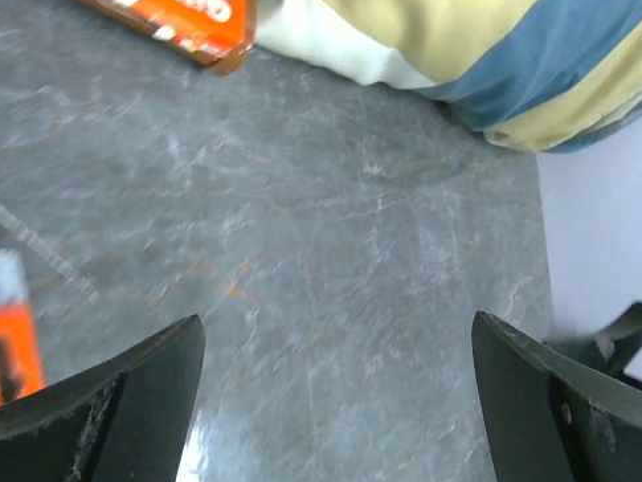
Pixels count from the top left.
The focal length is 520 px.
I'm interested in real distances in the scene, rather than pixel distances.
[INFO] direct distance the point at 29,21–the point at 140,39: 5.4 cm.
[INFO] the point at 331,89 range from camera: 39.6 cm.
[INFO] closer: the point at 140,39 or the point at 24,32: The point at 24,32.
